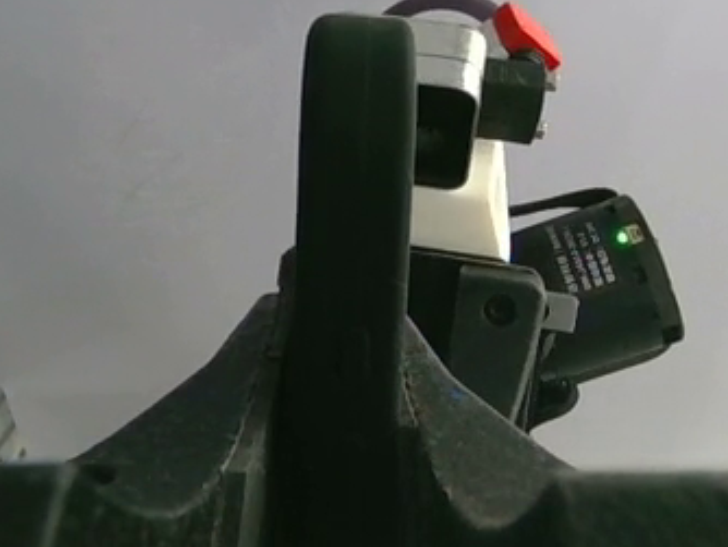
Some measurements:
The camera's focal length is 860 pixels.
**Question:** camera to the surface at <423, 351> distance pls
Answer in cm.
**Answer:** 11.7 centimetres

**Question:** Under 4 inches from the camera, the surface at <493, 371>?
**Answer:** nope

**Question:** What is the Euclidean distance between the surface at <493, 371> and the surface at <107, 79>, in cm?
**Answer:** 56.6 centimetres

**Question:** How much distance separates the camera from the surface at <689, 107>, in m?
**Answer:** 0.709 metres

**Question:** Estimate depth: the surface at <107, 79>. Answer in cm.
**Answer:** 68.6 centimetres

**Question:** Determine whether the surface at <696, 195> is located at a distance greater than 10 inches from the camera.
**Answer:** yep

